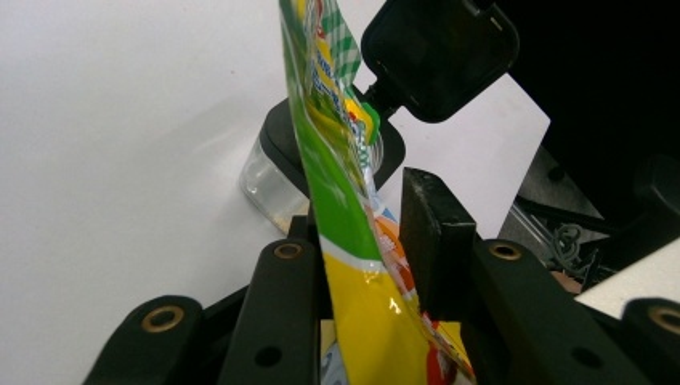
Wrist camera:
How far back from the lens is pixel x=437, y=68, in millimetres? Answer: Roughly 195 millimetres.
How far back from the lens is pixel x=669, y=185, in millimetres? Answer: Roughly 346 millimetres.
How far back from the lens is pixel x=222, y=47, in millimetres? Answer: Roughly 285 millimetres.
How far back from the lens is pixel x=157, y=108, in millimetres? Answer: Roughly 246 millimetres.
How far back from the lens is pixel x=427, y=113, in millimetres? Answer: Roughly 214 millimetres.
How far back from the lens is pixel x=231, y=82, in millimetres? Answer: Roughly 278 millimetres.
